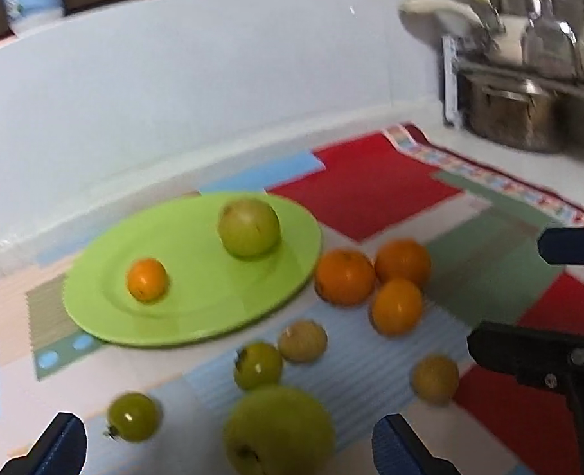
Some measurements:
### What depth would a depth sensor at the camera report for the point at (296,459)?
Around 136 mm

### Can you estimate how far the point at (188,371) is from the point at (263,146)?
Around 316 mm

### Does the point at (256,327) fall at a range of less than 500 mm from the camera? Answer yes or no.
Yes

